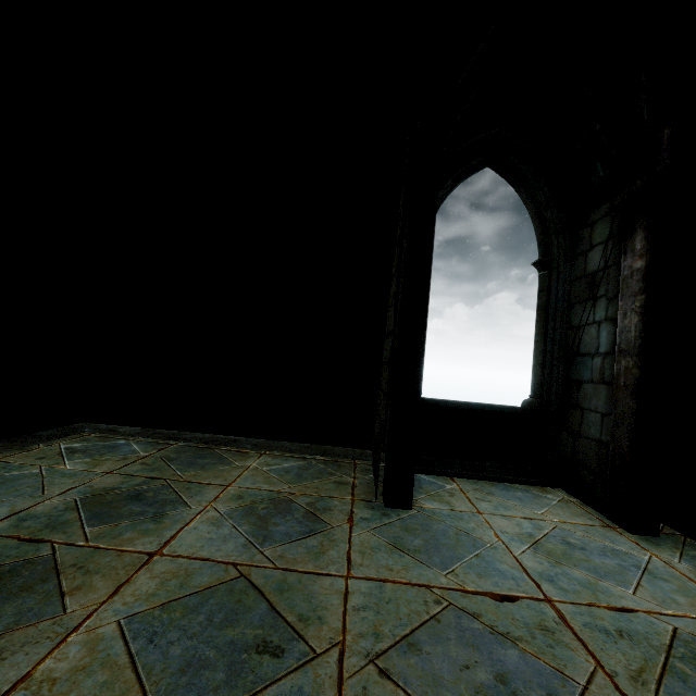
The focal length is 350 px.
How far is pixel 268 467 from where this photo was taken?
4059 mm

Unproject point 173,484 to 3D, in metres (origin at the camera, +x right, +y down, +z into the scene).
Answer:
(-1.65, 1.29, 3.30)

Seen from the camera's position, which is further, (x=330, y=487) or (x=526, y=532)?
(x=330, y=487)

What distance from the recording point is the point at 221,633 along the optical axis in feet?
5.31

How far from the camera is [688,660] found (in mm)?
1712

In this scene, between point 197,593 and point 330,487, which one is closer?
point 197,593

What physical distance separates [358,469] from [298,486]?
0.99 metres

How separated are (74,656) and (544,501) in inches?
157

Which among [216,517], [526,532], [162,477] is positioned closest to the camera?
[216,517]

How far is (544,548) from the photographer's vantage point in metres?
2.71

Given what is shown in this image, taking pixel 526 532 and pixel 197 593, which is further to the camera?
pixel 526 532

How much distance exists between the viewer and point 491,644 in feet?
5.58

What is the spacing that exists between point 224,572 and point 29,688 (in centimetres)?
90

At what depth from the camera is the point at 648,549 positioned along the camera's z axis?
2854mm

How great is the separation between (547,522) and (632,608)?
115cm

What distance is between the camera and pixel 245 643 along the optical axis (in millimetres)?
1575

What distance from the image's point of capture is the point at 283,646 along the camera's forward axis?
1577 mm

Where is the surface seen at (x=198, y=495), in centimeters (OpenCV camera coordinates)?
(-134, 132, 311)

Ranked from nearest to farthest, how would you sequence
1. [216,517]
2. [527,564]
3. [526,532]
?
[527,564] < [216,517] < [526,532]

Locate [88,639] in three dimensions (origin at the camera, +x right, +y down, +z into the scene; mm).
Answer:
(-1131, 1273, 1518)

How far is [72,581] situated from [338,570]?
1.47 meters

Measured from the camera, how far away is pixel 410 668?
1.52 m

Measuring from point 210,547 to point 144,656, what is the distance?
847mm
